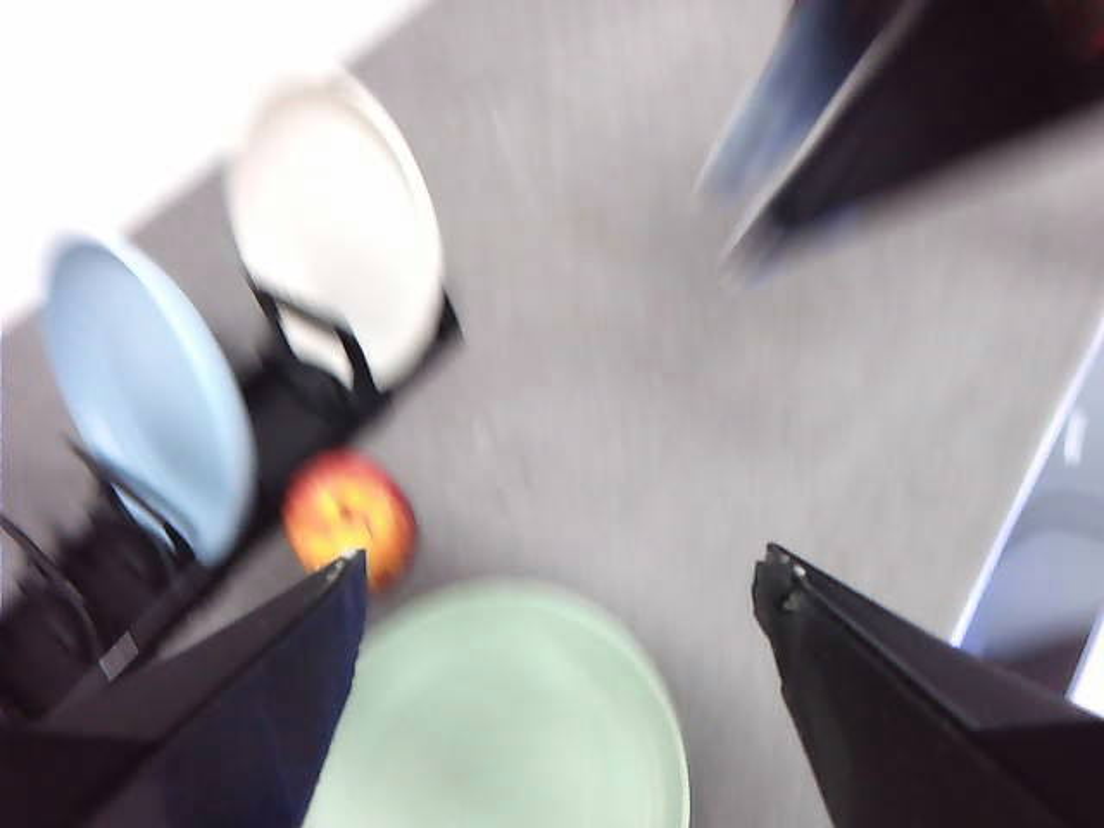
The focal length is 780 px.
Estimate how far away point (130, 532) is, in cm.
50.7
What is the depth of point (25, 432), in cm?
62.8
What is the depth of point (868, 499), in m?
0.44
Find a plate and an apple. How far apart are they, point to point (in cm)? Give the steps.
Plate: at (502, 715), depth ≈ 41.1 cm
Apple: at (349, 514), depth ≈ 43.2 cm
Difference in the image plane ≈ 13.4 cm
Depth difference = 43.2 − 41.1 = 2.1 cm
Distance = √(difference in the image plane² + depth difference²) = √(13.4² + 2.1²) = 13.6 cm
